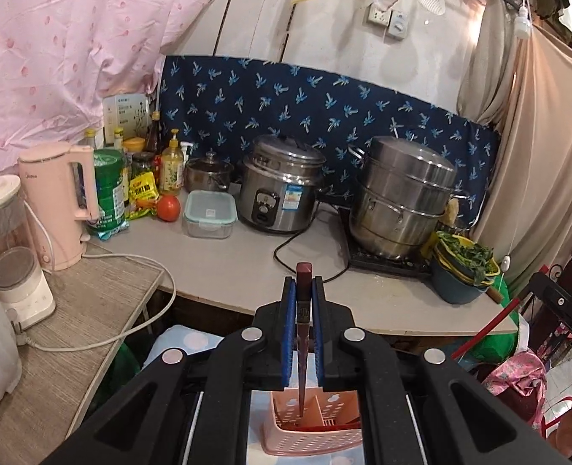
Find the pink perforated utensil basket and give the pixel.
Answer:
[311,440]

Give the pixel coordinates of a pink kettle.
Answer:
[60, 204]

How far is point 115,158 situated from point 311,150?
553 millimetres

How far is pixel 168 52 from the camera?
0.838 m

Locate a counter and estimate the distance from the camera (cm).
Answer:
(239, 263), 63.6 cm

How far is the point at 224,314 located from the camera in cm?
56.5

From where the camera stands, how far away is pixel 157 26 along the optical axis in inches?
22.81

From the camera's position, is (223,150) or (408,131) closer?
(408,131)

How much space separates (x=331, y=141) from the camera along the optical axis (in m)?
0.910

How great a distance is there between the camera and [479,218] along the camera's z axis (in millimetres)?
872

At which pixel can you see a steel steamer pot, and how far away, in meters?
(403, 199), 0.609 meters

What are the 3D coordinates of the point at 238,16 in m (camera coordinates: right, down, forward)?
(-0.211, -0.869, 0.771)

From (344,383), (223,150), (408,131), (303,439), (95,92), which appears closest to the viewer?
(344,383)

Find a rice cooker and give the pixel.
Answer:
(279, 195)

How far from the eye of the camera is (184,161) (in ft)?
2.877

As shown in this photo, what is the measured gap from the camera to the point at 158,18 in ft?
1.817

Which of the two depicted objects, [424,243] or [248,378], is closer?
[248,378]

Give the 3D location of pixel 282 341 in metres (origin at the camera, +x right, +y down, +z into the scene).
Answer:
(-0.002, 0.036, 0.082)

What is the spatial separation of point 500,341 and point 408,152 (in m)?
0.821

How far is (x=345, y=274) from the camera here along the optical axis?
2.260 feet

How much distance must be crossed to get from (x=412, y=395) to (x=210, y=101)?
103.5 centimetres

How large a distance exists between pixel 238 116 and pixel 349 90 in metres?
0.420

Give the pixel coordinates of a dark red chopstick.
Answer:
[302,347]
